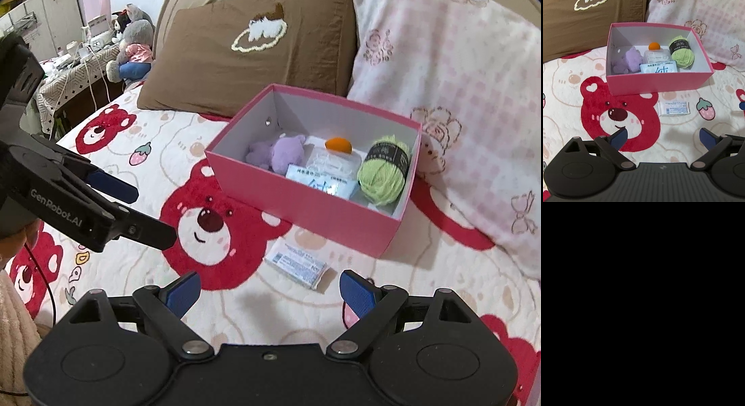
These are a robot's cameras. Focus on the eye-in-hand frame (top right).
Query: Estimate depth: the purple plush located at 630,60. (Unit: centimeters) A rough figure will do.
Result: The camera sees the purple plush located at 630,60 at a depth of 35 cm.
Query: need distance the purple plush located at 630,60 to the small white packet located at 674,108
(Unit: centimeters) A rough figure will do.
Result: The distance from the purple plush located at 630,60 to the small white packet located at 674,108 is 19 cm.
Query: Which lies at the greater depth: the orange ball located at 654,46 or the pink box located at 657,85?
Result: Of the orange ball located at 654,46 and the pink box located at 657,85, the camera is farther from the orange ball.
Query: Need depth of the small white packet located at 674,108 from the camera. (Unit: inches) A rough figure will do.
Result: The distance between the lens and the small white packet located at 674,108 is 14 in.
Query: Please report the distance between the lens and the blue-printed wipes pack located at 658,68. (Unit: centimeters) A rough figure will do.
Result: The z-distance from the camera to the blue-printed wipes pack located at 658,68 is 36 cm.
